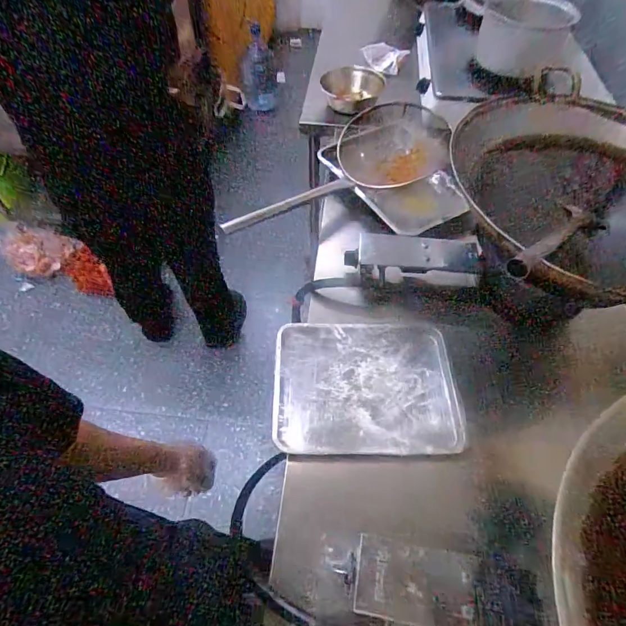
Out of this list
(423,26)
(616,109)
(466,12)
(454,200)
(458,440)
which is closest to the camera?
(458,440)

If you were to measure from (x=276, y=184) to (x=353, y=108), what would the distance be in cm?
33.1

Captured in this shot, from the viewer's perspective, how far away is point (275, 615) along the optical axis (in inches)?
19.61

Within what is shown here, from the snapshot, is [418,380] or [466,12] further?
[466,12]

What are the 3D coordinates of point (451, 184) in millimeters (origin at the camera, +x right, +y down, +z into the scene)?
(368, -341, 1039)

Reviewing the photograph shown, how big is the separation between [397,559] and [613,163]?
32.04 inches

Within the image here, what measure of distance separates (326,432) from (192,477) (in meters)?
0.263

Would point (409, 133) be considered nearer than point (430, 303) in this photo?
No

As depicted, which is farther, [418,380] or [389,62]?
[389,62]

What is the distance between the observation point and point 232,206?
131.6 cm

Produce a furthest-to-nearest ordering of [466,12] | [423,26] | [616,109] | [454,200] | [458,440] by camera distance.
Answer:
[423,26], [466,12], [454,200], [616,109], [458,440]

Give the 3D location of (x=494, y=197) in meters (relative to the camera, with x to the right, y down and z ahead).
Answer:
(0.408, -0.260, 0.881)

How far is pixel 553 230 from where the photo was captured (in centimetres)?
84.0

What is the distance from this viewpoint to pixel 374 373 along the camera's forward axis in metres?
0.700

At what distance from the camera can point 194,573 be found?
1.614 feet

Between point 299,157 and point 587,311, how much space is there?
81.3 cm

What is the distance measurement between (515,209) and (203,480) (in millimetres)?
856

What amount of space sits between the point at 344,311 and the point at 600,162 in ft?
1.922

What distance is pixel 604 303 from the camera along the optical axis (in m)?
0.715

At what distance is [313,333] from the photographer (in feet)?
2.426

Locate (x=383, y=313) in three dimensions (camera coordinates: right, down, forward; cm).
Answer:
(14.4, 0.1, 79.9)

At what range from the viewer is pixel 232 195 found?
1272 mm

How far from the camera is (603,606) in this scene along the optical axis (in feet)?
1.247
